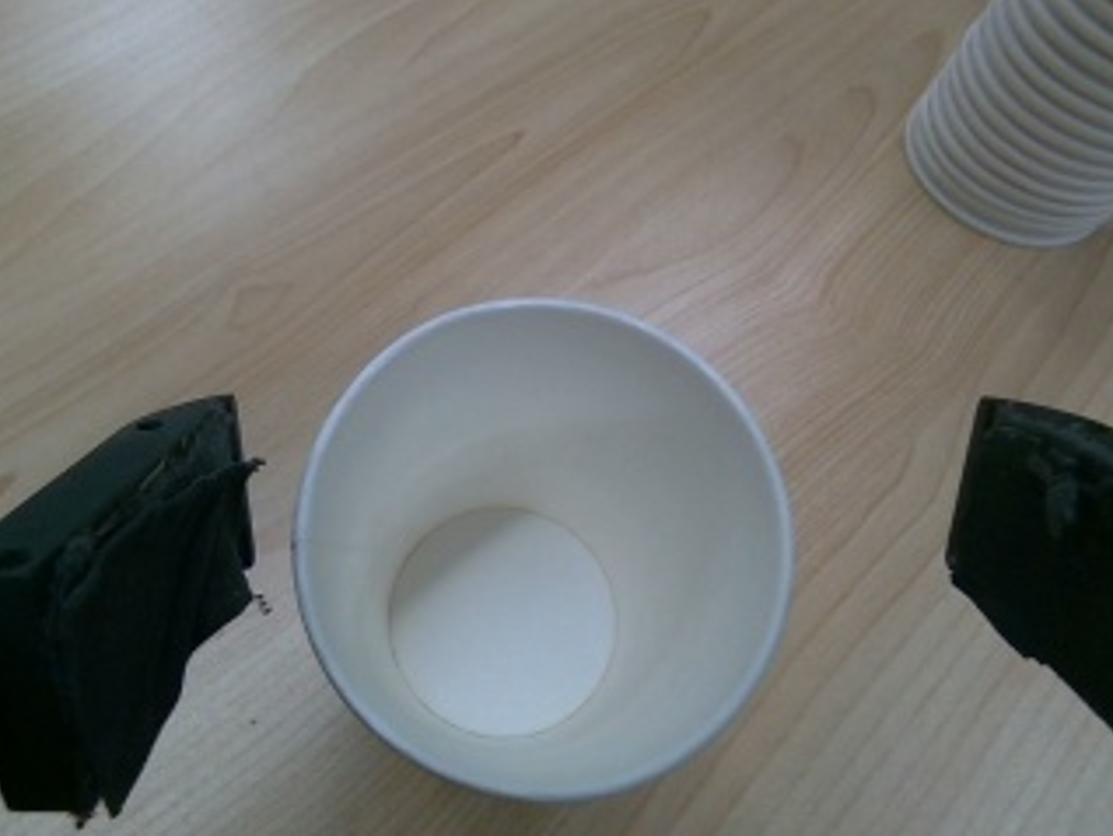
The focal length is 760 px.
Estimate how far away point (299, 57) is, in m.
0.250
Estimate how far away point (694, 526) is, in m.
0.133
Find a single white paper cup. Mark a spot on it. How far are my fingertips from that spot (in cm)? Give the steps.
Where the fingertips would meet: pixel (586, 467), depth ~ 11.4 cm
Single white paper cup: pixel (540, 536), depth ~ 18.7 cm
Forward = object depth - fingertip depth = 18.7 - 11.4 = 7.3 cm
Right of the fingertips ~ -0.5 cm
Down from the fingertips ~ 2.2 cm
Straight-line distance = sqrt(forward**2 + right**2 + down**2) = sqrt(7.3**2 + (-0.5)**2 + 2.2**2) = 7.6 cm
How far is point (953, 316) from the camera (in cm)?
23.2
